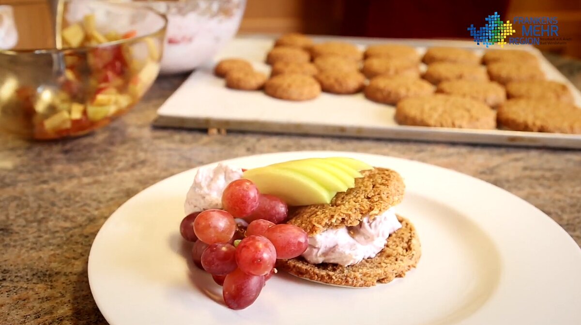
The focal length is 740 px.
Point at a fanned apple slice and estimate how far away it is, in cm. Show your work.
Location: (288, 186)
Opposite edges: (244, 172), (330, 199)
Size in the image = sqrt((330 - 244)**2 + (199 - 172)**2) = 90 px
Real size ~ 5.2 cm
Distance = focal length * real size / size in the image = 740 * 5.2 / 90 = 42.8 cm
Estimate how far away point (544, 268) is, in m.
0.413
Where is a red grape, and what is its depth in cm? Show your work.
Location: (241, 289)
Opposite edges: (223, 301), (262, 276)
Size in the image = sqrt((262 - 223)**2 + (301 - 276)**2) = 46 px
Real size ~ 2.4 cm
Distance = focal length * real size / size in the image = 740 * 2.4 / 46 = 38.6 cm
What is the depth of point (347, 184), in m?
0.434
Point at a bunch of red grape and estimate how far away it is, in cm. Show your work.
Location: (240, 246)
Opposite edges: (223, 300), (265, 194)
Size in the image = sqrt((265 - 223)**2 + (300 - 194)**2) = 114 px
Real size ~ 6.0 cm
Distance = focal length * real size / size in the image = 740 * 6.0 / 114 = 38.9 cm
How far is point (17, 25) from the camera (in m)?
0.649
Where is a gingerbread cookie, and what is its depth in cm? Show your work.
Location: (445, 112)
Opposite edges: (396, 109), (495, 116)
Size in the image = sqrt((495 - 396)**2 + (116 - 109)**2) = 99 px
Real size ~ 8.6 cm
Distance = focal length * real size / size in the image = 740 * 8.6 / 99 = 64.3 cm
